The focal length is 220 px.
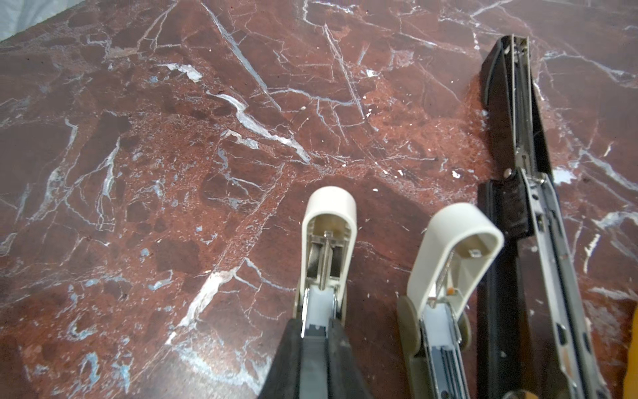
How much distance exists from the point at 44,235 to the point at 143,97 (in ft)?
0.44

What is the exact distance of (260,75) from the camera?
8.93 inches

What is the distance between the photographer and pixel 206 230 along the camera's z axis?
16.0 centimetres

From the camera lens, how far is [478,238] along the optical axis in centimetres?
8.8

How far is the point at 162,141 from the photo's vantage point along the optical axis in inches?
7.68

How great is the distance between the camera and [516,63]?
0.19 metres

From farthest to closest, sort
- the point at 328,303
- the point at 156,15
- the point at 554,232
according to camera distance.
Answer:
the point at 156,15 > the point at 554,232 > the point at 328,303

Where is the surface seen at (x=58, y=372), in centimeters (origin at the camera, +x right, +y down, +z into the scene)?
(-14.4, 9.1, 12.8)

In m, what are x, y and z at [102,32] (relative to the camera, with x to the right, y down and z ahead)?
(-0.245, -0.187, 0.264)

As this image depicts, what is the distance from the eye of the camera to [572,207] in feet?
0.53

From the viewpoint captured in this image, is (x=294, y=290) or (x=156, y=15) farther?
(x=156, y=15)

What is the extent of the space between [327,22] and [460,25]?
0.15 meters

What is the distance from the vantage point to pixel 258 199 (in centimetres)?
17.0

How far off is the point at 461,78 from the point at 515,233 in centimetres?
15.8

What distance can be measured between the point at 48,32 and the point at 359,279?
1.420 feet

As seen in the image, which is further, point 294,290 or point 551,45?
point 551,45

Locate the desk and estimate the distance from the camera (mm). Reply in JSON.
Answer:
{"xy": [173, 173], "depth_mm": 181}

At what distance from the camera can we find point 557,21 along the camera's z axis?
252 mm

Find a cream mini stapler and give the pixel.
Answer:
(330, 221)
